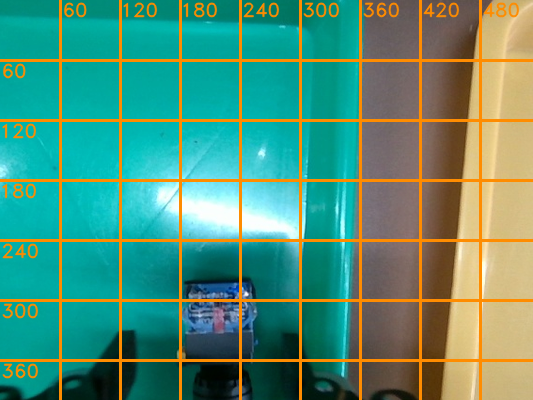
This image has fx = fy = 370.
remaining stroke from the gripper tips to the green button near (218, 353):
9mm.
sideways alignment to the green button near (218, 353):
Right 3mm.
